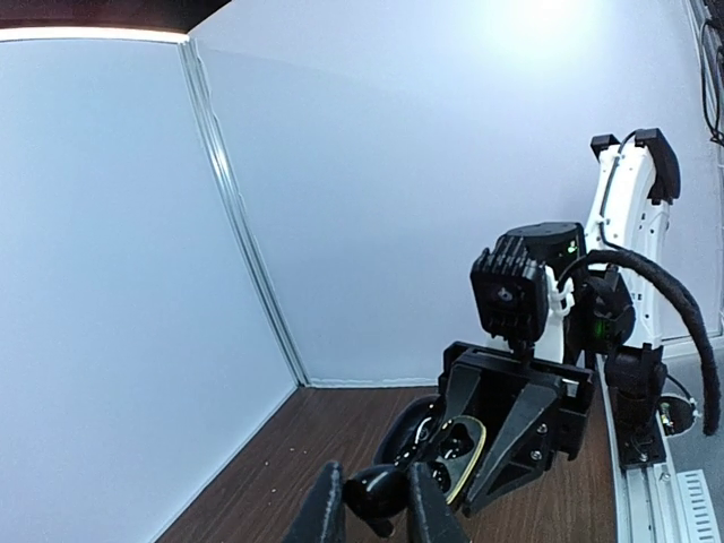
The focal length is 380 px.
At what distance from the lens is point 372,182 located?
2.404 feet

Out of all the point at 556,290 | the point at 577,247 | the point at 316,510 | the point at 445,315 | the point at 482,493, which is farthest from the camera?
the point at 445,315

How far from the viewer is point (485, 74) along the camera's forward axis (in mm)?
572

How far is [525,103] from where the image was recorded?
565 millimetres

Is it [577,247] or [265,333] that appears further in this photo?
[265,333]

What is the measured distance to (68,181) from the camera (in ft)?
1.697

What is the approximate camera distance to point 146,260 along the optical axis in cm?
66.1

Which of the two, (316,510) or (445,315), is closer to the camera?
(316,510)

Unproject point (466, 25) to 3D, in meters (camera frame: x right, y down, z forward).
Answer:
(0.166, -0.452, 0.548)

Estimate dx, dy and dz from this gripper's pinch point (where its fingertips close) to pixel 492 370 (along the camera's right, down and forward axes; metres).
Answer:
(0.069, -0.002, 0.117)

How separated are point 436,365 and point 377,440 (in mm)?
238

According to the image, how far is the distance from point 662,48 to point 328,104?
0.640 meters

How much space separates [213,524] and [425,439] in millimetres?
588

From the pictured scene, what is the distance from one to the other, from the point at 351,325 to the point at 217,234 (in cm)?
37.9

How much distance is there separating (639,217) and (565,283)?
25.1cm

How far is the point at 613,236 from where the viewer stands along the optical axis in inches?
12.86

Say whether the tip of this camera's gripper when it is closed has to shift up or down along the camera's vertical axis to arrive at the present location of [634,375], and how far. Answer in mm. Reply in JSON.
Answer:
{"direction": "down", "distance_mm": 66}

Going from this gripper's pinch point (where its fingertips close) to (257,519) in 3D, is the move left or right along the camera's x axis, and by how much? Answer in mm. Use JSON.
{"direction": "left", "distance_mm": 191}

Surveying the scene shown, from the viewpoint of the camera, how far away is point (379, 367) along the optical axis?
2.928 ft

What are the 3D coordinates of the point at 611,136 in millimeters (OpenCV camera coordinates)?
(300, -184, 388)

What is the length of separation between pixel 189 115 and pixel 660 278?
95.1cm

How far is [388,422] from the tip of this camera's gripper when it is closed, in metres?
0.652

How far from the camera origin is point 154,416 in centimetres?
61.1

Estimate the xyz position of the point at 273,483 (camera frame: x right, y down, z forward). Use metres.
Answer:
(-0.179, 0.363, 0.611)

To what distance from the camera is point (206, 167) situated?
82.6 cm

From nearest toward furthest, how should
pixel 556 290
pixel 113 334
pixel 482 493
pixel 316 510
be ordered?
1. pixel 316 510
2. pixel 482 493
3. pixel 556 290
4. pixel 113 334

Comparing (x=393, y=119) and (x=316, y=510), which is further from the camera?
(x=393, y=119)
